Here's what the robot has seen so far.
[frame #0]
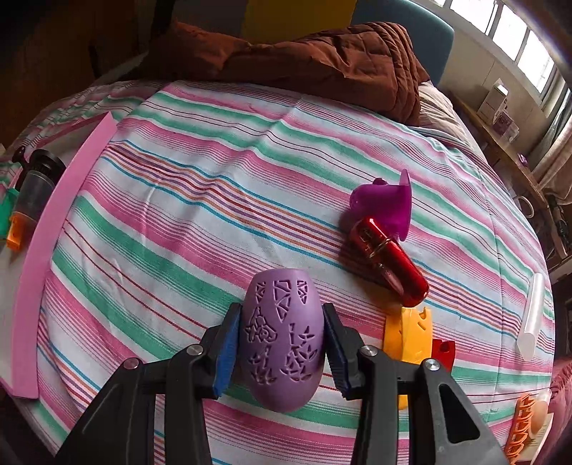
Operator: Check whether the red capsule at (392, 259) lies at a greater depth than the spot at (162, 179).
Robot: No.
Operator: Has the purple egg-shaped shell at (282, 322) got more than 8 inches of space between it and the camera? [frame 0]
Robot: No.
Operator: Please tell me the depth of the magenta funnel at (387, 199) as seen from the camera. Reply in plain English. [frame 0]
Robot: Measured from the camera, the magenta funnel at (387, 199) is 5.5 inches away.
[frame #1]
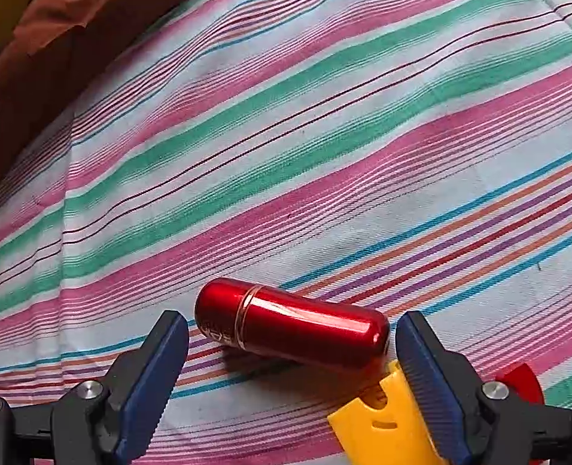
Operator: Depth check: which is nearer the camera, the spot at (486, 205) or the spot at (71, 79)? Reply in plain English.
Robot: Between the spot at (486, 205) and the spot at (71, 79), the lens is nearest to the spot at (486, 205).
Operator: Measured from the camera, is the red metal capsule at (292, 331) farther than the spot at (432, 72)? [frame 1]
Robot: No.
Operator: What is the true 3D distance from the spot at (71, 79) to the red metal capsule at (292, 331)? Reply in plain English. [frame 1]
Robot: The spot at (71, 79) and the red metal capsule at (292, 331) are 10.4 inches apart.
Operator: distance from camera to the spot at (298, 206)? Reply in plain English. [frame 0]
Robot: The camera is separated from the spot at (298, 206) by 6.5 inches.
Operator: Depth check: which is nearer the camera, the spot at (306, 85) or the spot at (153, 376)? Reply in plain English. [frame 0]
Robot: Of the spot at (306, 85) and the spot at (153, 376), nearest the camera position is the spot at (153, 376).
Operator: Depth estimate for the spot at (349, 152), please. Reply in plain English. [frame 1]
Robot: The spot at (349, 152) lies at roughly 6.1 inches from the camera.
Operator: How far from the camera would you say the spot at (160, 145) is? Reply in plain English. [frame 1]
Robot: From the lens, the spot at (160, 145) is about 7.7 inches away.
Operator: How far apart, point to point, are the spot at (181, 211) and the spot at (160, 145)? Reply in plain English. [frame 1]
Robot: Between the spot at (181, 211) and the spot at (160, 145), the distance is 1.8 inches.
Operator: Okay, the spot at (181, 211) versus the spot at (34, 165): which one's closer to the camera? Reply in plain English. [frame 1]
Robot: Comparing how far the spot at (181, 211) and the spot at (34, 165) are from the camera, the nearer is the spot at (181, 211).
